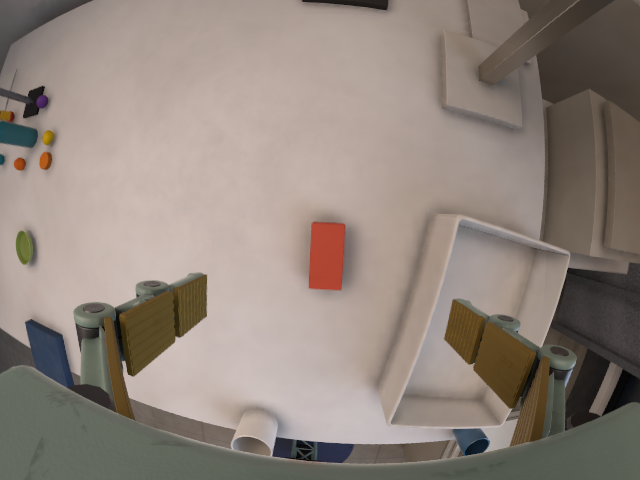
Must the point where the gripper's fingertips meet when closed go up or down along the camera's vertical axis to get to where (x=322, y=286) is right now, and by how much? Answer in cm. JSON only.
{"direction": "down", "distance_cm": 3.5}

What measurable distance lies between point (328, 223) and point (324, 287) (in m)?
0.12

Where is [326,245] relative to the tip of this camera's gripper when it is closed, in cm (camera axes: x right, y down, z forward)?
(0.5, -4.0, 31.4)

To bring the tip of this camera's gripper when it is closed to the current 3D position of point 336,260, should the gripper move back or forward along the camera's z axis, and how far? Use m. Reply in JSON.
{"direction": "forward", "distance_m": 0.317}

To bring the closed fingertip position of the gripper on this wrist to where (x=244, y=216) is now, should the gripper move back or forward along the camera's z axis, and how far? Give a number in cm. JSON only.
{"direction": "forward", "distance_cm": 37.2}

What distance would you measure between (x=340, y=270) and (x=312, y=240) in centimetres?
7.3

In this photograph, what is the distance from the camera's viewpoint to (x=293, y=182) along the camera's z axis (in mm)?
558

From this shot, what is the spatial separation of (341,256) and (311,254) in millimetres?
53

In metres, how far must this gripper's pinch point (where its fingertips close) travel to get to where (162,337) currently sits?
0.11

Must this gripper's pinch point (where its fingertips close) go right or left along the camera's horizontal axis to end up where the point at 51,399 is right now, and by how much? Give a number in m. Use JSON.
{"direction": "left", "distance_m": 0.042}

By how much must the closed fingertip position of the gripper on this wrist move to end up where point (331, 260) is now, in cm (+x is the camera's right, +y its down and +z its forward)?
(1.4, -1.3, 31.7)

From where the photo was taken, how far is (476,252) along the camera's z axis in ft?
1.81

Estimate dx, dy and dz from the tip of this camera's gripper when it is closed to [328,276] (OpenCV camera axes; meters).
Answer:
(0.009, 0.016, 0.320)

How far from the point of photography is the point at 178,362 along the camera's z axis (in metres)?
0.60

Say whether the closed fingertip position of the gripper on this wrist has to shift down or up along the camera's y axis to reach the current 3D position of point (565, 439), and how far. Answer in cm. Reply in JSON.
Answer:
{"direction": "up", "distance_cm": 2.1}

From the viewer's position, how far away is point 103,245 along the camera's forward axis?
58.0cm

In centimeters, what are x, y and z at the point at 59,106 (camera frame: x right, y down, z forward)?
(-78.3, -40.1, 54.5)

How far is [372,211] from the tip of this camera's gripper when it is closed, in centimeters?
39.3

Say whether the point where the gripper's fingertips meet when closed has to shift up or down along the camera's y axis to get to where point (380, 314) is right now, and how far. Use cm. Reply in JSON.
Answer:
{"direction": "down", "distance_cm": 10.7}

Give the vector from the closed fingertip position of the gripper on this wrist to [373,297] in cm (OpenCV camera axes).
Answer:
(10.3, 6.9, 38.3)
